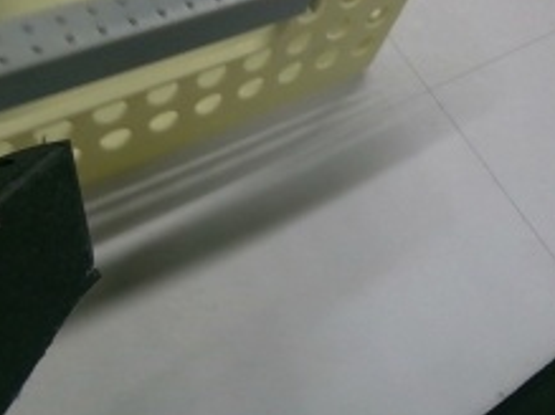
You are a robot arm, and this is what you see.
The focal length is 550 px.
Which is closest to the camera between point column 551, row 29 and the grey perforated strip at column 122, row 18?
the grey perforated strip at column 122, row 18

Tell me the distance from the viewpoint to point column 515, row 340. Report lengths in inches.
approximately 7.1 in

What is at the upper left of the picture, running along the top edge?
A yellow holed plastic item with a grey strip

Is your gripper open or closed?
It looks open

Is it point column 500, row 31 or point column 84, row 142 that's farther from the camera?
point column 500, row 31

Please identify which of point column 543, row 46 and point column 242, row 393 is nearest the camera.
point column 242, row 393

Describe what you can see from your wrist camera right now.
A pale yellow plastic item with rows of round holes, topped by a grey strip with small holes, stands on a light tiled surface and casts soft shadows. Dark gripper parts show at the left edge and in the bottom right corner.

